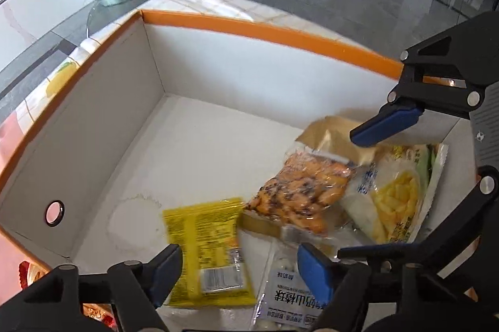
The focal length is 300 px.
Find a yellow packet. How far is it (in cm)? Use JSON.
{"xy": [213, 278], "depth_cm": 20.5}
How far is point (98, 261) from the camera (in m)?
0.24
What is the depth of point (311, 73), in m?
0.23
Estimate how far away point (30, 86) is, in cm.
96.7
